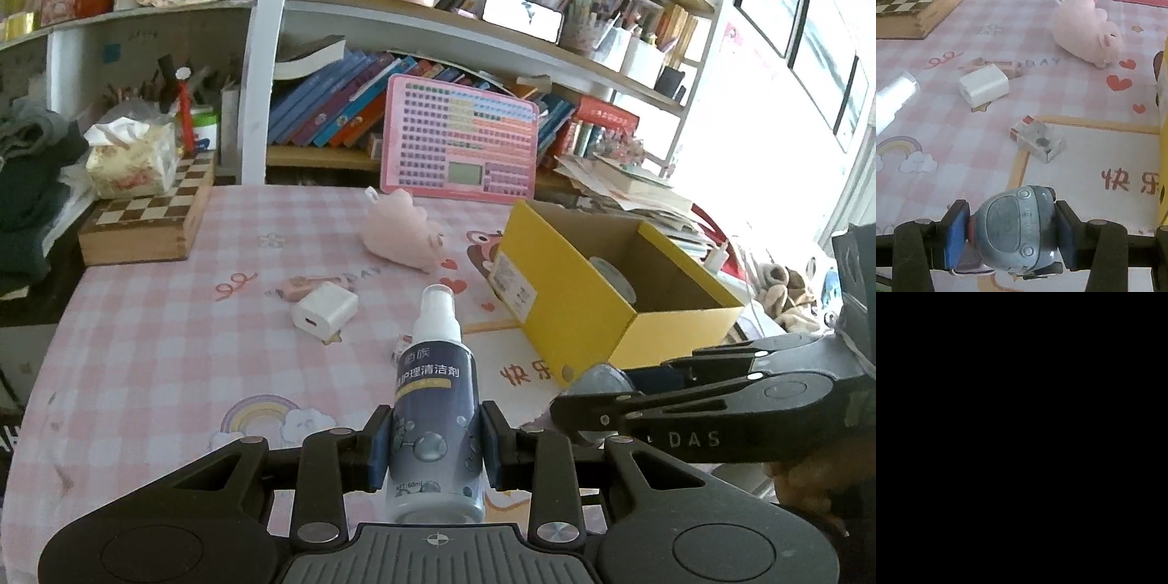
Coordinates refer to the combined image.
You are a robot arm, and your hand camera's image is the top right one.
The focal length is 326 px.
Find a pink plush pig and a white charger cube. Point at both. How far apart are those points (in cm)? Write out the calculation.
Pink plush pig: pixel (1085, 29), depth ≈ 40.4 cm
White charger cube: pixel (984, 85), depth ≈ 38.2 cm
Offset across the image ≈ 15.2 cm
Depth offset = 40.4 - 38.2 = 2.2 cm
Distance = √(offset across the image² + depth offset²) = √(15.2² + 2.2²) = 15.4 cm
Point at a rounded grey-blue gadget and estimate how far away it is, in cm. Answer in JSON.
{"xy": [1016, 228], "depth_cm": 12.4}
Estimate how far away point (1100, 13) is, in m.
0.408
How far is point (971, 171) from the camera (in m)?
0.328
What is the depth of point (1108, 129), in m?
0.350
